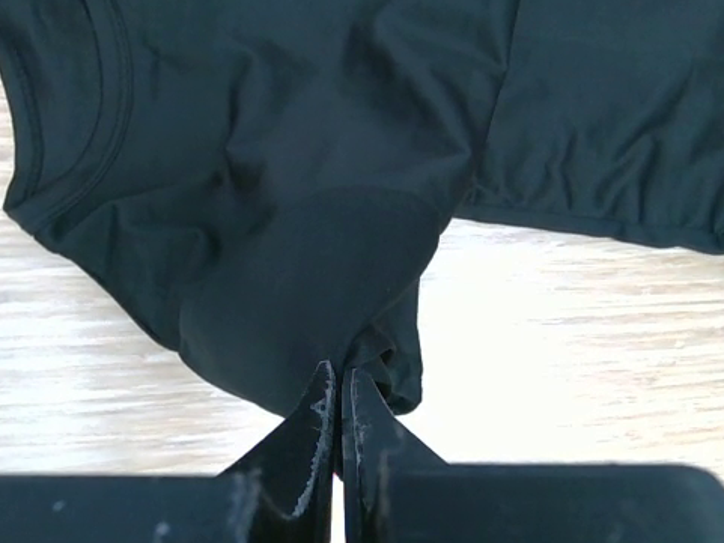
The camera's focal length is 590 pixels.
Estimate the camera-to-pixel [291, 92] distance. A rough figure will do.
12 inches
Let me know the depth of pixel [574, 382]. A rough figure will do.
14 inches
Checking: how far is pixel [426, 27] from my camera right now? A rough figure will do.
12 inches
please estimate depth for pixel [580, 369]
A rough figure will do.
14 inches
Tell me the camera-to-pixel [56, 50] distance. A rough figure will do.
11 inches
